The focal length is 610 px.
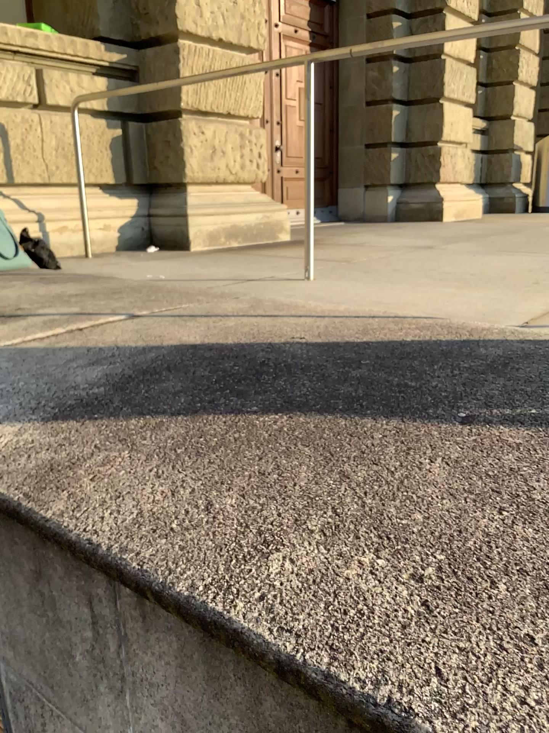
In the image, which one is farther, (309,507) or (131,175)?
(131,175)

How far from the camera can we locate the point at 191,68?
4531 mm

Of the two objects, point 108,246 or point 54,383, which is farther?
point 108,246

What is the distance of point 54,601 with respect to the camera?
43.5 inches

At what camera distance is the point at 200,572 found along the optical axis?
2.13 ft

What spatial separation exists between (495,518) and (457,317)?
54.1 inches

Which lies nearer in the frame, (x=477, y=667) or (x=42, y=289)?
(x=477, y=667)

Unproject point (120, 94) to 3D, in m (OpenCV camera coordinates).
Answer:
(-1.13, -1.94, 4.51)

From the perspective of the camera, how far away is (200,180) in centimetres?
472

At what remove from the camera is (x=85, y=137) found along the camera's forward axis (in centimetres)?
432

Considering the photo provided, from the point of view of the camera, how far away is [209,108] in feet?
15.2

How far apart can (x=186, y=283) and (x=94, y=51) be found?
8.38ft

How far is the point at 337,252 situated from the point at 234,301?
1628mm

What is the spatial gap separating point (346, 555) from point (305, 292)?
6.11 ft

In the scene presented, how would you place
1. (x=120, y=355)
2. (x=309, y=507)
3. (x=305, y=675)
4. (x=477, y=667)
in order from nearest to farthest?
(x=477, y=667) < (x=305, y=675) < (x=309, y=507) < (x=120, y=355)

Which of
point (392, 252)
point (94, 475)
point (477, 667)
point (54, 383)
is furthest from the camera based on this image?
point (392, 252)

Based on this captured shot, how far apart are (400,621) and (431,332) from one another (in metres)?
1.25

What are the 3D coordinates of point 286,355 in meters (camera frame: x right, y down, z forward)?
(0.03, -0.01, 1.43)

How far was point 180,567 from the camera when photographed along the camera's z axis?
2.17 feet

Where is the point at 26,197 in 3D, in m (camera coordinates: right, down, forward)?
(-1.62, -1.05, 3.99)

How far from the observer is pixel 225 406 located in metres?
1.11

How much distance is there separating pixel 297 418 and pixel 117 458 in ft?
1.00

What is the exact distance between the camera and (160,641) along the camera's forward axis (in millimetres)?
906
